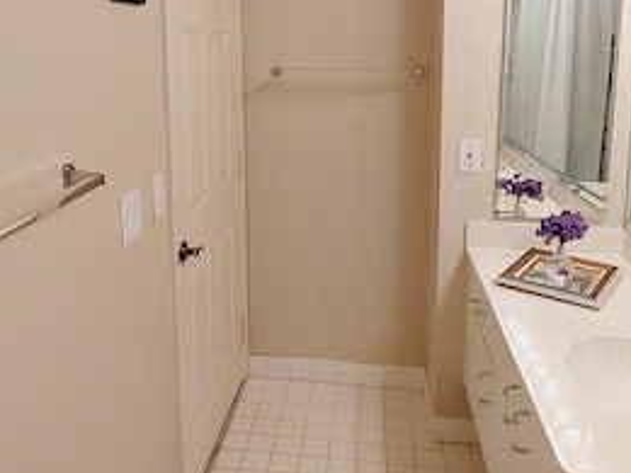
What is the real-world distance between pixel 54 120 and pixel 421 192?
6.00ft

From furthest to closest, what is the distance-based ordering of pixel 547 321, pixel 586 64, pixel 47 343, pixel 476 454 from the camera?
pixel 476 454 > pixel 586 64 > pixel 547 321 > pixel 47 343

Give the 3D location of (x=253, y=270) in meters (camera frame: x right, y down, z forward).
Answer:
(-0.31, 0.13, 2.90)

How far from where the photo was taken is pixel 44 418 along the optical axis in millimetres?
1211

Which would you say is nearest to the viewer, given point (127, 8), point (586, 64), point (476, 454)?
point (127, 8)

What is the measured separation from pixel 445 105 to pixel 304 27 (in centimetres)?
72

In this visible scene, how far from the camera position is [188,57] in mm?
1883

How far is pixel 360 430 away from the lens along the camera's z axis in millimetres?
2719

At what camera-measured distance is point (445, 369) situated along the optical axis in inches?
102

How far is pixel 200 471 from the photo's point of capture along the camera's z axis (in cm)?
235

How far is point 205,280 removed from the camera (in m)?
2.25

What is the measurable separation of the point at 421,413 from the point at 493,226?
3.14 ft

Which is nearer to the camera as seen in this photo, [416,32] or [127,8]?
[127,8]

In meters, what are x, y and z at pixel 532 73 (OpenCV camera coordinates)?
(0.78, -0.61, 2.21)

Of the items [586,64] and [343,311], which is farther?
[343,311]

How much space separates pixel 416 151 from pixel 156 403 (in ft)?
4.87

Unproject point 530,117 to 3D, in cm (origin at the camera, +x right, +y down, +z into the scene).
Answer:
(78, -46, 225)

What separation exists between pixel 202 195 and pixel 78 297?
0.90m

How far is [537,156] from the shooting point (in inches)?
90.3

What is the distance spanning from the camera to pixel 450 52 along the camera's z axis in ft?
7.14

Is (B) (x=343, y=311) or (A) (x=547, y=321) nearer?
(A) (x=547, y=321)

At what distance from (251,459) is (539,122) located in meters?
1.71

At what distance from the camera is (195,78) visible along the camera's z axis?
198cm
